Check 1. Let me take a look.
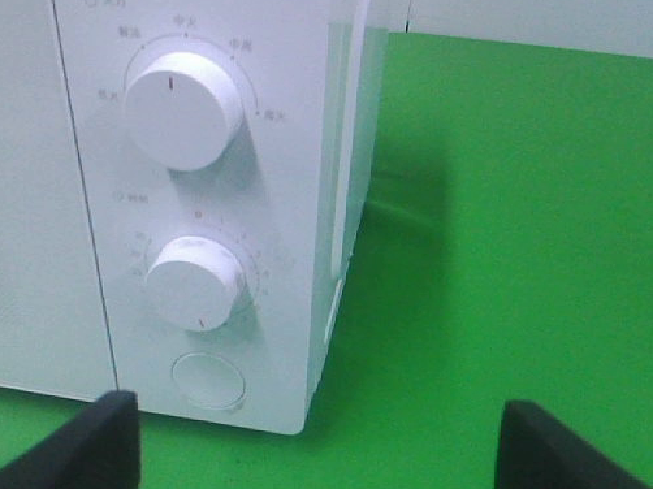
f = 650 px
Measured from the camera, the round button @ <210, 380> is 30.0 centimetres away.
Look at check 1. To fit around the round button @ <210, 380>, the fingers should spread 3.3 centimetres.
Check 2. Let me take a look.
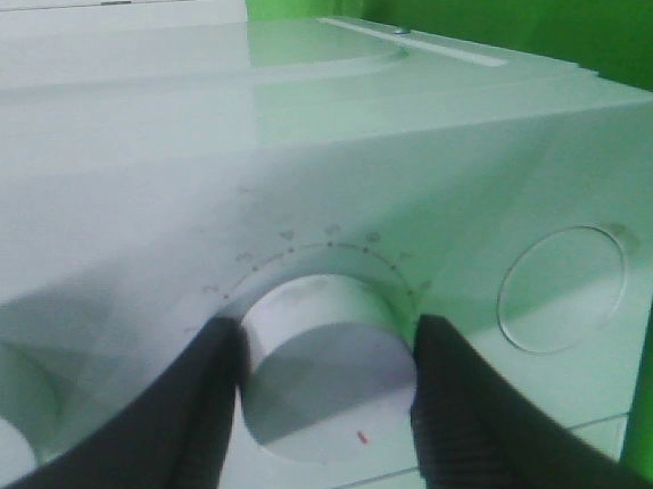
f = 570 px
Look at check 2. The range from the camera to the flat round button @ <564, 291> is 13.2 centimetres.
